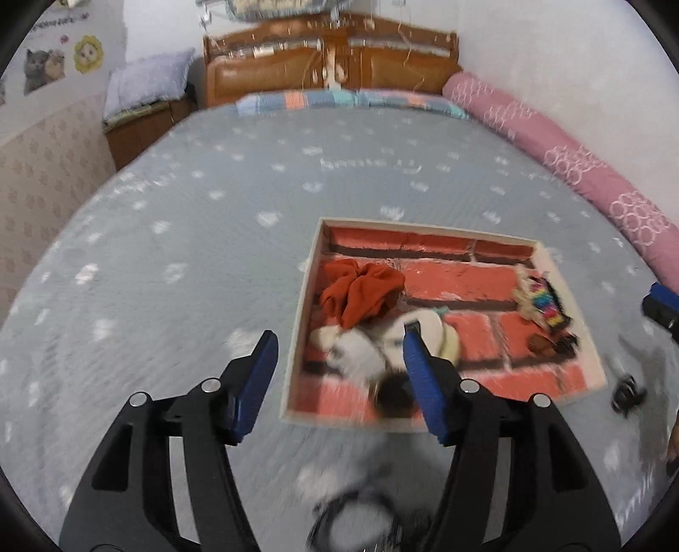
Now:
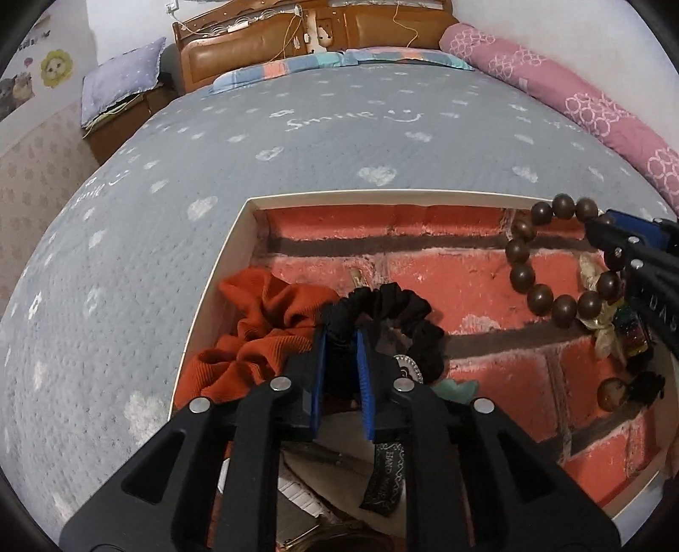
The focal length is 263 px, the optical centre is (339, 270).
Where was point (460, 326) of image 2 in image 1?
[439, 296]
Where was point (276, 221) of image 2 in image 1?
[334, 234]
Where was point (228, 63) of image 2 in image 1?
[251, 85]
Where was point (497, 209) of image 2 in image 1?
[465, 239]
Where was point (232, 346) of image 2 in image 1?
[334, 288]
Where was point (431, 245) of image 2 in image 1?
[425, 256]
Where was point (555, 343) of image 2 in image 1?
[496, 311]
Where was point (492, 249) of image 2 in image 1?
[460, 261]
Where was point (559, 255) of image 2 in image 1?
[504, 268]
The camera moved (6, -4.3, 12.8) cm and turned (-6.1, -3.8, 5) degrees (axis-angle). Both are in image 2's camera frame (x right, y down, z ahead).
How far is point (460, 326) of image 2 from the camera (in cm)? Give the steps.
Same point in image 1: (439, 296)
Lens distortion: too large to triangulate
Depth ≈ 13.9 cm
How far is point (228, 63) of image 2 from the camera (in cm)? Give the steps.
Same point in image 1: (251, 85)
Lens distortion: too large to triangulate
Depth ≈ 105.4 cm
